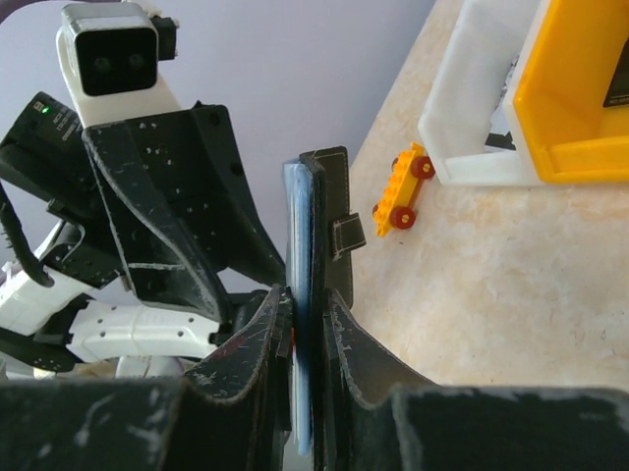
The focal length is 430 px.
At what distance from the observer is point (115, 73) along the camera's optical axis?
0.232m

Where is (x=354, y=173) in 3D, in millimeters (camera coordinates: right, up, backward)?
(66, 104, -708)

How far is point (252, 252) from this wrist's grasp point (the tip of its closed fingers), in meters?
0.089

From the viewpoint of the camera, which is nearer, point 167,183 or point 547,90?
point 167,183

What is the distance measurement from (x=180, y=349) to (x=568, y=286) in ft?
1.315

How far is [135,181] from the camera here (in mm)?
219

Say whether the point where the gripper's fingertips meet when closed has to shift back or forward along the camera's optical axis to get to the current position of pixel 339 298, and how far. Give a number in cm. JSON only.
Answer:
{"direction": "back", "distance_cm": 2.0}

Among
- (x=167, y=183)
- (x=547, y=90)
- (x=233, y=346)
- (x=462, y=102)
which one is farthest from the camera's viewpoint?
(x=462, y=102)

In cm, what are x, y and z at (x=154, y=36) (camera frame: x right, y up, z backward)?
(-8.6, 10.7, -22.9)

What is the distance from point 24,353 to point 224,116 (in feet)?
1.357

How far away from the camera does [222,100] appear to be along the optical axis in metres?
0.702

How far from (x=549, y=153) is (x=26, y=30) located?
2.276 ft

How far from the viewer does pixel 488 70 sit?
418 millimetres

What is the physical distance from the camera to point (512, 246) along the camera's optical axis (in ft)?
1.164

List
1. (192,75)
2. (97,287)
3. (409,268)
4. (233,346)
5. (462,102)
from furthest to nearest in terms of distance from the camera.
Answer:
(192,75)
(409,268)
(462,102)
(97,287)
(233,346)

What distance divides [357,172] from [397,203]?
0.206 m

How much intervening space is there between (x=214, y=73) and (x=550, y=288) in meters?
0.586

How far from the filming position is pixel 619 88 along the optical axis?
0.999 feet

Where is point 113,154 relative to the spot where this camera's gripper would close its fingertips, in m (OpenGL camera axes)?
(-0.101, 0.063, -0.069)

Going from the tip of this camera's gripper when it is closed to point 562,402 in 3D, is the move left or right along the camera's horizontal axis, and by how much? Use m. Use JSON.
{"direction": "right", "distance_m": 0.022}

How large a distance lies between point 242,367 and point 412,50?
0.698m

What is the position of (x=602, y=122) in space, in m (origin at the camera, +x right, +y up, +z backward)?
(0.214, 0.084, -0.311)

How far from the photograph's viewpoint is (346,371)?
7.7 centimetres

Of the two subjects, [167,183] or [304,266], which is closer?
[304,266]

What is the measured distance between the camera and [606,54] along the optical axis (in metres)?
0.309

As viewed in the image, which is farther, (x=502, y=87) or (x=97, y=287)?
(x=502, y=87)

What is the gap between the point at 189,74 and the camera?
0.677 m
